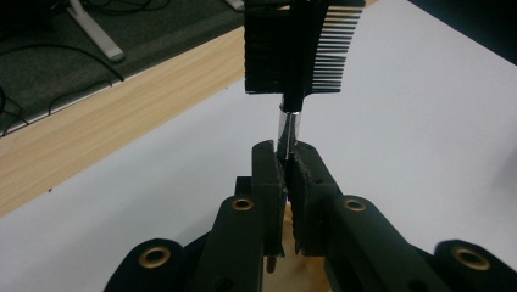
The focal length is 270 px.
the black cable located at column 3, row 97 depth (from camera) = 99.5 centimetres.
